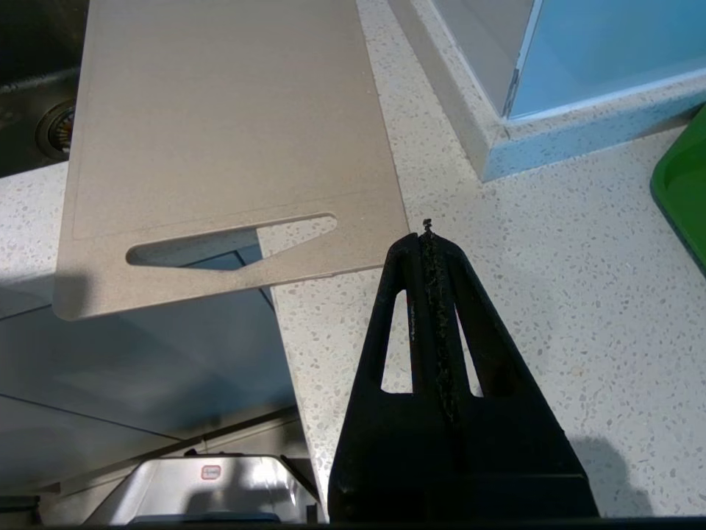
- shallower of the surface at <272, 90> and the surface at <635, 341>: surface at <635, 341>
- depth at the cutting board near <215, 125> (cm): 38.2
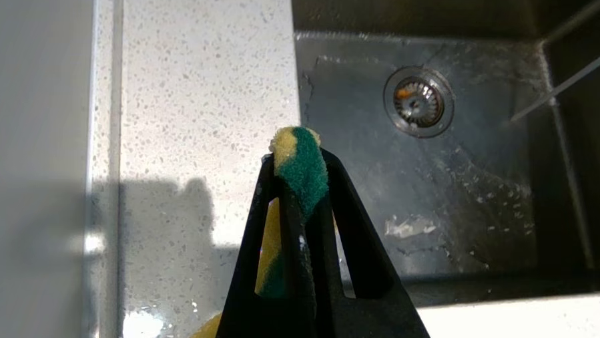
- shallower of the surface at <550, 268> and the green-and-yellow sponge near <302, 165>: green-and-yellow sponge near <302, 165>
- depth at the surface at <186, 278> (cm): 34.0
